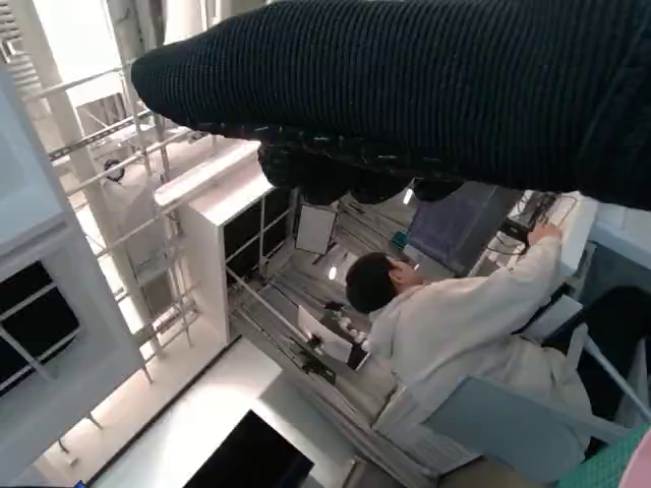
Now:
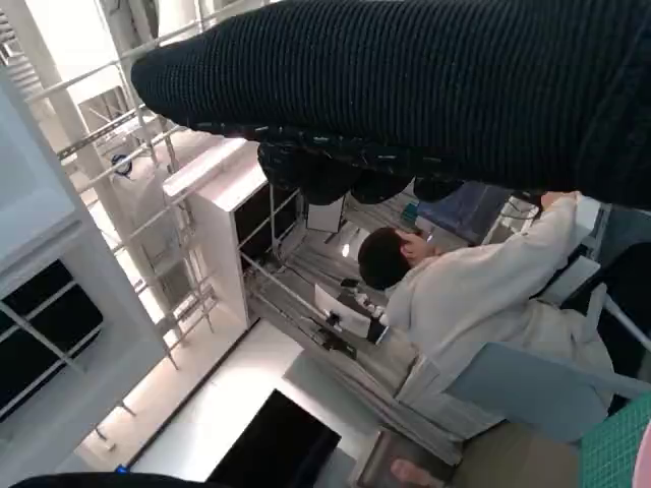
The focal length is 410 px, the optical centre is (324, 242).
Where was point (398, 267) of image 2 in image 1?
[384, 292]
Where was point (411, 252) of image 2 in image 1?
[399, 278]
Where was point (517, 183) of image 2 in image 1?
on the gripper
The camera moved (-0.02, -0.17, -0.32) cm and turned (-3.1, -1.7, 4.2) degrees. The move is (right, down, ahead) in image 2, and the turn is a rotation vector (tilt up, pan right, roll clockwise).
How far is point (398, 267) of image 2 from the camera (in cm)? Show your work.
In image 1: (384, 292)
Lens distortion: small
With the camera's turn undone = (384, 292) rotated by (3.1, 1.7, -4.2) degrees = (399, 265)
Disparity in y = 265 - 267 = -2 px, too small to triangulate
Estimated depth ≈ 125.3 cm
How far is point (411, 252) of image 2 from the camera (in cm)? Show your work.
In image 1: (399, 278)
Lens distortion: small
With the camera's turn undone = (399, 278) rotated by (3.1, 1.7, -4.2) degrees = (413, 250)
Disparity in x = 413 - 411 = 2 px, too small to triangulate
Estimated depth ≈ 124.7 cm
